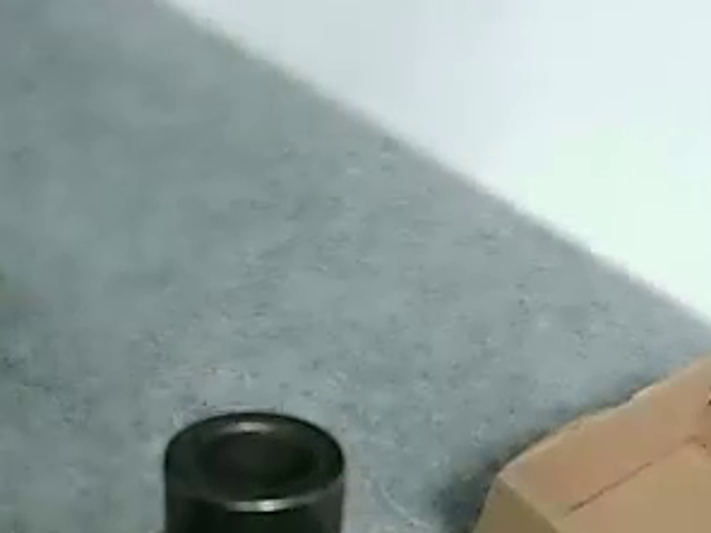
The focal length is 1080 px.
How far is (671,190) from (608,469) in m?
0.181

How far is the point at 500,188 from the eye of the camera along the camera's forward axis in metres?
0.600

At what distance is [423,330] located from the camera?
1.554 ft

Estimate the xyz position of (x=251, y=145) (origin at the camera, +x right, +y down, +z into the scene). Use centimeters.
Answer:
(-5.5, -6.4, 57.9)

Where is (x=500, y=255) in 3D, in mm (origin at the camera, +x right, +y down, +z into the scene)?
(72, -5, 540)

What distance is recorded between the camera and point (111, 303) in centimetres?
44.1

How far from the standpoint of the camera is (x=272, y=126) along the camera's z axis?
603 mm

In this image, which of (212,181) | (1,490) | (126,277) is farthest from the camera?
(212,181)

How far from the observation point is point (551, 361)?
475 mm

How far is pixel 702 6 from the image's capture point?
506mm

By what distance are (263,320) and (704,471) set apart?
0.188 metres

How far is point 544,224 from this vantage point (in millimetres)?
577

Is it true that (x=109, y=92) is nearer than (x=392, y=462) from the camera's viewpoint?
No

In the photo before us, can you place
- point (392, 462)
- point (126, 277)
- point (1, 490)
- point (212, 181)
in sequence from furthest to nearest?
point (212, 181) > point (126, 277) > point (392, 462) > point (1, 490)

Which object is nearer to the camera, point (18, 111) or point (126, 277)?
point (126, 277)

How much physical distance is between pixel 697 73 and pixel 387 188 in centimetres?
15.8

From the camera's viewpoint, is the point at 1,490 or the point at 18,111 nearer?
the point at 1,490

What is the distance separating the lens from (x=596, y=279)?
542 mm

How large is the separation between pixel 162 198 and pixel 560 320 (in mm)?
196

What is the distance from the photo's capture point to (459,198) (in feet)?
1.910

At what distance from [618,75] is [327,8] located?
0.615ft

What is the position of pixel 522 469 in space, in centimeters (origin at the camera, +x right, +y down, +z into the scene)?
(5.4, 6.6, 34.9)

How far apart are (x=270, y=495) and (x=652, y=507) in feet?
1.074
